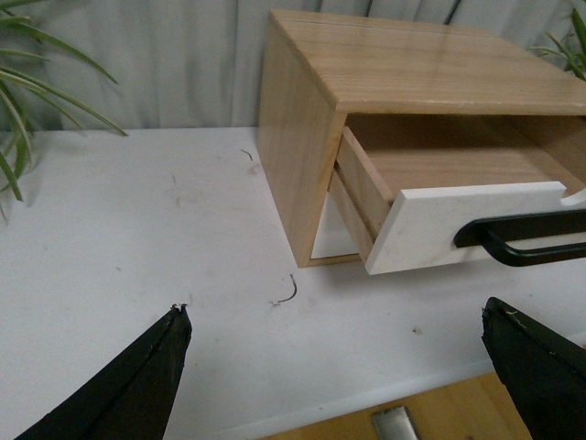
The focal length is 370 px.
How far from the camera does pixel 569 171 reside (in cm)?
41.2

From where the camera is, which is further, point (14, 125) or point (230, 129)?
point (230, 129)

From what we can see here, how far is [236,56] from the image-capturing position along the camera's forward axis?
0.513 metres

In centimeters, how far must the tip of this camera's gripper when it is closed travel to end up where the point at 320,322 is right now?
28.0

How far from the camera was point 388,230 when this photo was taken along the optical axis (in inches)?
9.66

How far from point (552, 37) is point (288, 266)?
63.0 centimetres

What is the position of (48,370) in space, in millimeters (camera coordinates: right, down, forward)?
(-202, 120, 299)

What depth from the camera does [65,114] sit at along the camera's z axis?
0.511 m

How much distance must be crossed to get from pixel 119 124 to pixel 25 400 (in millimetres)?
392

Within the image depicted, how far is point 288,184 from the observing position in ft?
1.376

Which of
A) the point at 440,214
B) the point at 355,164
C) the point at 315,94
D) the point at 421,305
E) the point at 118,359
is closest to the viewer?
the point at 118,359

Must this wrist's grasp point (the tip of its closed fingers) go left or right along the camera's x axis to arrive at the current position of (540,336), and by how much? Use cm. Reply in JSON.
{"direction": "right", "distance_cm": 4.6}

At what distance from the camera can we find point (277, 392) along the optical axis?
313mm

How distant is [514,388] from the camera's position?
0.088 meters

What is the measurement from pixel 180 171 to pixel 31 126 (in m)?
0.225

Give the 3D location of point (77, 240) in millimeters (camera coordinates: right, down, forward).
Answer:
(-237, 17, 398)

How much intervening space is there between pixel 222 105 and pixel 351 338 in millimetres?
400

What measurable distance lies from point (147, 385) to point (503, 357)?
85 mm

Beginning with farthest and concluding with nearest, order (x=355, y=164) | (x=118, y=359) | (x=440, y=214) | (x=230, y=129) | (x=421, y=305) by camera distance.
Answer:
(x=230, y=129), (x=421, y=305), (x=355, y=164), (x=440, y=214), (x=118, y=359)

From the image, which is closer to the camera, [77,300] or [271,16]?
[77,300]

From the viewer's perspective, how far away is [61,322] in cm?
33.1

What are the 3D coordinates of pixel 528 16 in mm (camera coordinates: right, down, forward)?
(384, -339, 590)

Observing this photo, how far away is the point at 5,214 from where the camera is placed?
1.335 ft

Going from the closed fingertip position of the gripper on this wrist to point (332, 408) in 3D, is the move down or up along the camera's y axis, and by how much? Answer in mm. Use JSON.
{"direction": "down", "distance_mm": 135}

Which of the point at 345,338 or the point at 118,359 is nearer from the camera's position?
the point at 118,359

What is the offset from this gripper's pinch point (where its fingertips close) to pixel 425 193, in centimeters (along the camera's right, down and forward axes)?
(7.5, -4.1, 12.9)

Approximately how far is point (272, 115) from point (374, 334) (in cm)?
29.1
